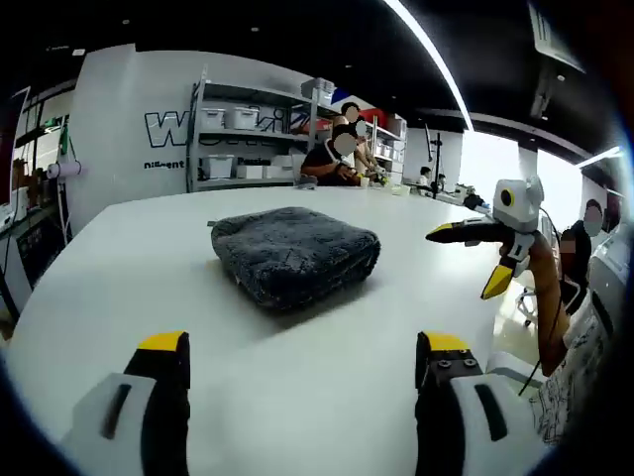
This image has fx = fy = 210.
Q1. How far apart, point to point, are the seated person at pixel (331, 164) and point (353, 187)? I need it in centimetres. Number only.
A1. 25.0

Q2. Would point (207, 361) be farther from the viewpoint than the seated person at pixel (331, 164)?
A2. No

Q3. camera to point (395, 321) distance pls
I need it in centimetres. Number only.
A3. 20.0

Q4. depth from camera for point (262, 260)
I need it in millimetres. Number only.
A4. 187

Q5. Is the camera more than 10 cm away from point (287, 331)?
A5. Yes

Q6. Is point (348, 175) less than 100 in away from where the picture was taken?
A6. Yes

